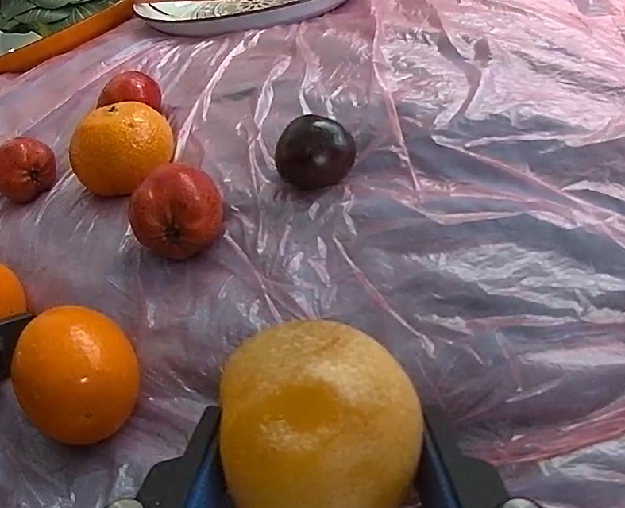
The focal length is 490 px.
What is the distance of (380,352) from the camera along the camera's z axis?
10.3 cm

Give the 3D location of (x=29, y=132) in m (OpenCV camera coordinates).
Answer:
(-0.159, -0.072, 0.237)

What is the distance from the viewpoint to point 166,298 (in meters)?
0.153

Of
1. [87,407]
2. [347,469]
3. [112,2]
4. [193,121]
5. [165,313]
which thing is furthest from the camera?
[112,2]

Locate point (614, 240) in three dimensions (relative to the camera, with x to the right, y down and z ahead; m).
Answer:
(0.098, -0.006, 0.138)

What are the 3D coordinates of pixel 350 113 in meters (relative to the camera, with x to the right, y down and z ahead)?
(0.015, -0.057, 0.194)

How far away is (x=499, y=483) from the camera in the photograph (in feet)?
0.273

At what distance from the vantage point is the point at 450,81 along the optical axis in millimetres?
198

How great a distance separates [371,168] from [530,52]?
11.7 cm

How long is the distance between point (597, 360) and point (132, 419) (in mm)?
132

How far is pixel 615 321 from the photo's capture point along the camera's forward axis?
12.1 centimetres

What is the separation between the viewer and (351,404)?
9.0 centimetres

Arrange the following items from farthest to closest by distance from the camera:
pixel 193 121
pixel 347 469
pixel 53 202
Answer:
pixel 193 121, pixel 53 202, pixel 347 469

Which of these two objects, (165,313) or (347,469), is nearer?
(347,469)

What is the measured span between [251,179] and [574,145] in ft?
0.406

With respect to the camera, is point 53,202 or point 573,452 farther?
point 53,202

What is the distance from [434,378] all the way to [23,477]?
0.122 metres

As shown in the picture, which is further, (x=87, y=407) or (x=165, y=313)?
(x=165, y=313)

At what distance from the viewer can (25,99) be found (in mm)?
265

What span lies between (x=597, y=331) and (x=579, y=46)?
0.182 meters

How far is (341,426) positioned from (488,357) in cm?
5.3

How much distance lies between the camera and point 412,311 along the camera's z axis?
13.4 cm

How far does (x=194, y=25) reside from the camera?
0.301m
